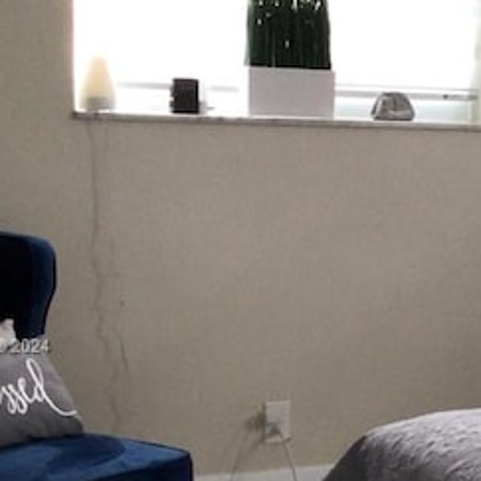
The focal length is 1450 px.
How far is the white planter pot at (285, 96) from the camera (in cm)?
392.4
